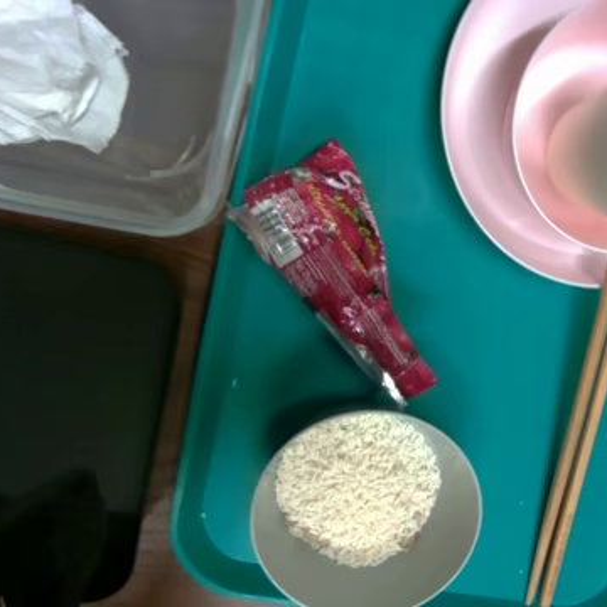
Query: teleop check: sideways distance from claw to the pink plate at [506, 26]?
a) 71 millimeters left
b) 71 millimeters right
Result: b
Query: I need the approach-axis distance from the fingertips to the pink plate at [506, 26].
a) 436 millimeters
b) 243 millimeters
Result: b
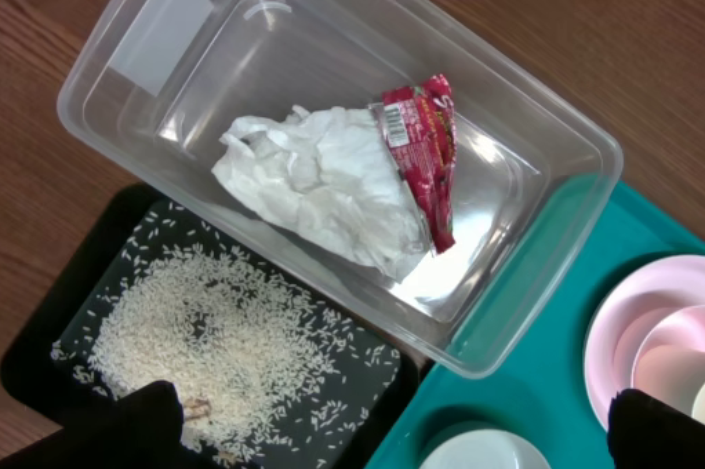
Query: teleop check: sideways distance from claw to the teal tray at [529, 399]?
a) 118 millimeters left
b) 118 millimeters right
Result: b
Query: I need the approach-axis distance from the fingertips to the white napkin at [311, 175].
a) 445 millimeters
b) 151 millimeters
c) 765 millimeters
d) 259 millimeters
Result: d
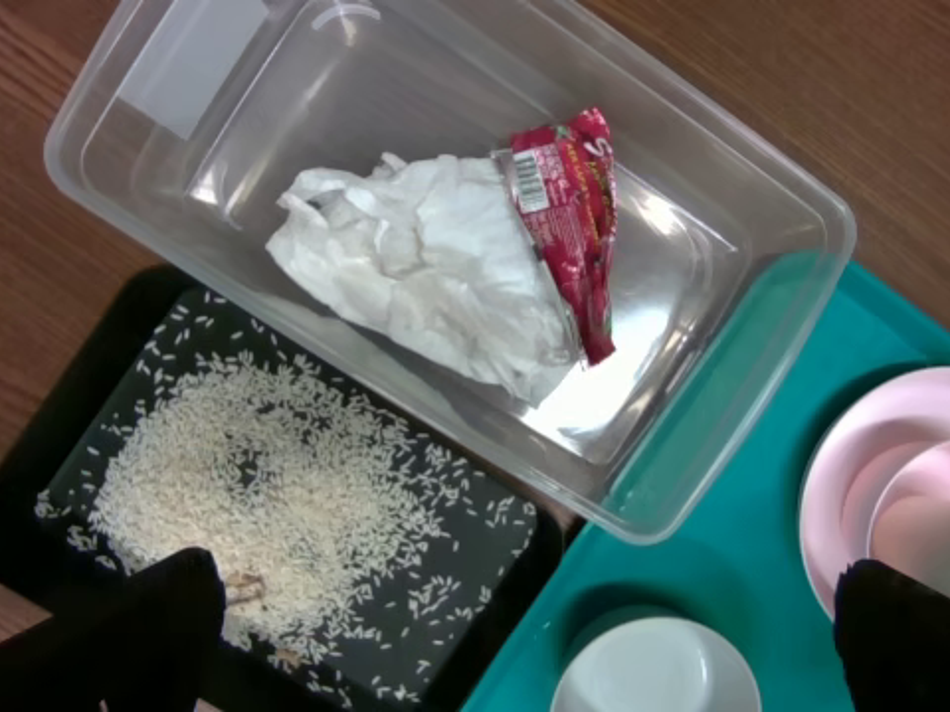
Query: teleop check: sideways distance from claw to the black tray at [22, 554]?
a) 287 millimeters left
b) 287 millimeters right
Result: a
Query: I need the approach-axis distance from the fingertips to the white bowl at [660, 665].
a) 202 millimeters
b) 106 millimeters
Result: a
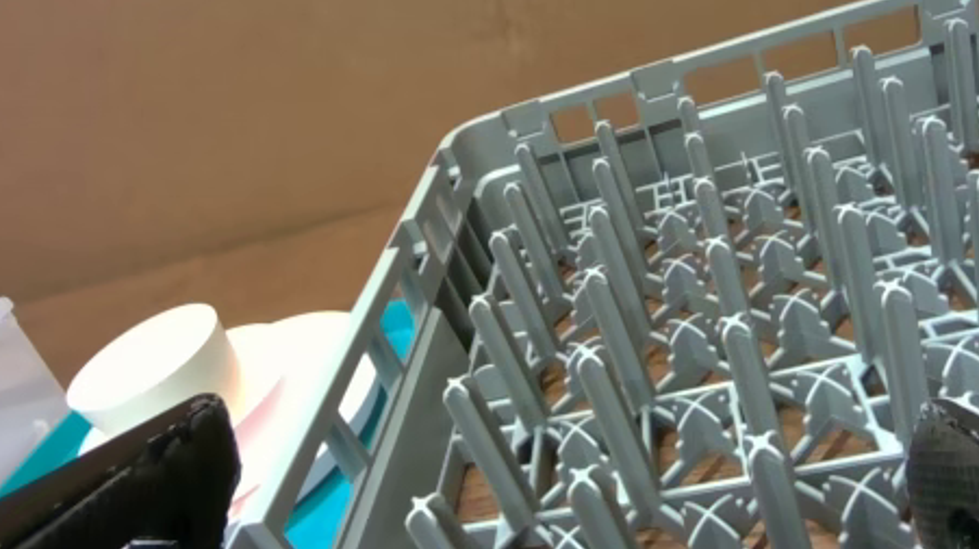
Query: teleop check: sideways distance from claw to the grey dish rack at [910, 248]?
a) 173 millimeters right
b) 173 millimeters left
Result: a
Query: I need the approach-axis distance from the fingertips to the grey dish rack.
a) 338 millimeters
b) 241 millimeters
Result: b
